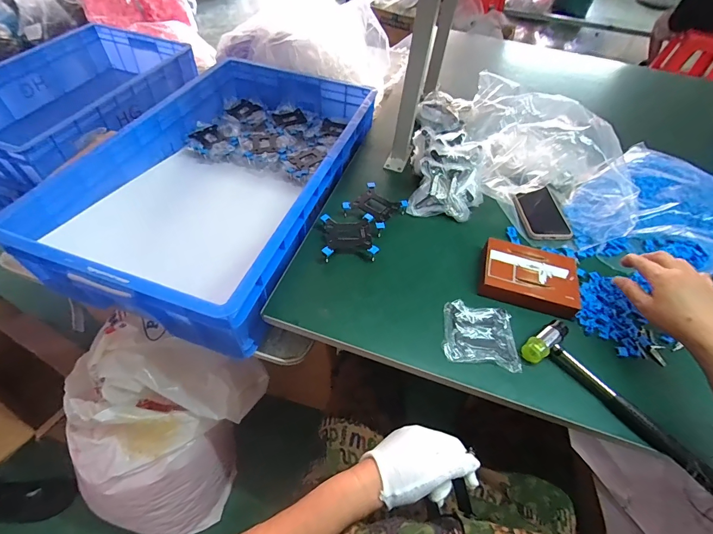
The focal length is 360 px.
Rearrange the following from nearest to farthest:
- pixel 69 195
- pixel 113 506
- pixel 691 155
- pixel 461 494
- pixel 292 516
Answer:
pixel 292 516, pixel 461 494, pixel 69 195, pixel 113 506, pixel 691 155

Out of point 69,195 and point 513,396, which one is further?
point 69,195

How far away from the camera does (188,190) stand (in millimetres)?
751

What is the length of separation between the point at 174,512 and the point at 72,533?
33.7 centimetres

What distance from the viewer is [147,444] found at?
764mm

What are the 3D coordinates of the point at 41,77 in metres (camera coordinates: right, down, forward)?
(-0.994, -0.597, 1.129)

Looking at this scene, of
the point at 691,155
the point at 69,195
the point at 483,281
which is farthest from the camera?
the point at 691,155

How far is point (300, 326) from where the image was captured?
0.495m

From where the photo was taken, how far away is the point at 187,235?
2.442 ft

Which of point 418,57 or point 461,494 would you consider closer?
point 461,494

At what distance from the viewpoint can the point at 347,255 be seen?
1.937ft

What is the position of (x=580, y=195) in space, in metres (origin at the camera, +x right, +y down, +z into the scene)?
(0.443, -0.142, 0.708)

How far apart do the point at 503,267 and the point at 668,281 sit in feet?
0.643

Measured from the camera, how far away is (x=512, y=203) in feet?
2.119

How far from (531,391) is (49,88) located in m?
1.589

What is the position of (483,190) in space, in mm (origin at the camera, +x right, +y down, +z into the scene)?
(238, -144, 669)

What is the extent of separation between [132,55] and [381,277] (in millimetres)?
1325

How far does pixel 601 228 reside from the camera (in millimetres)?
623

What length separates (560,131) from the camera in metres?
0.645

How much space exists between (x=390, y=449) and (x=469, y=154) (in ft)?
1.685

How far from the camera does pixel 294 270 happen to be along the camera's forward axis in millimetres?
564

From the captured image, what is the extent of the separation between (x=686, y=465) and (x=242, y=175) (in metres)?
0.848

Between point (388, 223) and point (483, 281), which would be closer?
point (483, 281)
